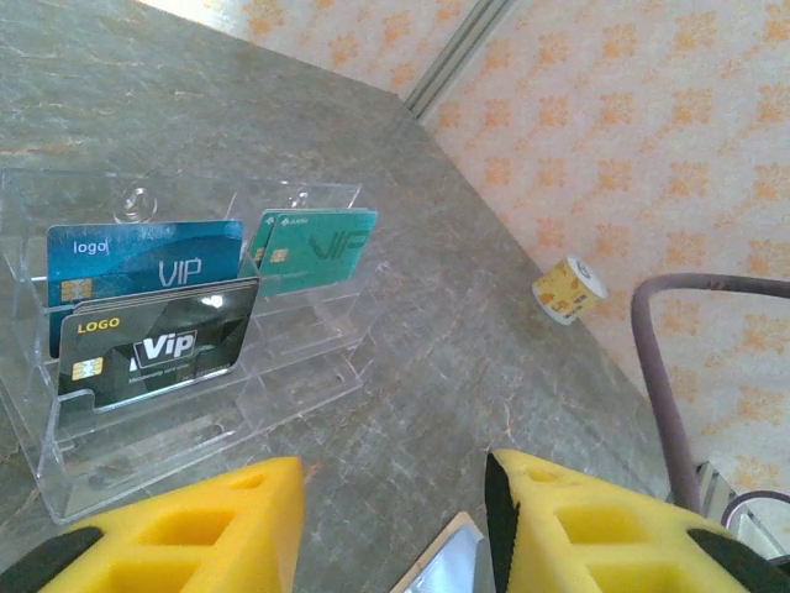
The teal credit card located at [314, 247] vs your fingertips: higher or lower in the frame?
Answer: Higher
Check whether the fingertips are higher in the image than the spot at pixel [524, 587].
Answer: Yes
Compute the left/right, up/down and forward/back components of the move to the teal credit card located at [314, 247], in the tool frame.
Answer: Left 1.9 inches / down 1.1 inches / forward 8.0 inches
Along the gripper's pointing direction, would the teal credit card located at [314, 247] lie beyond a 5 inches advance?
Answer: Yes
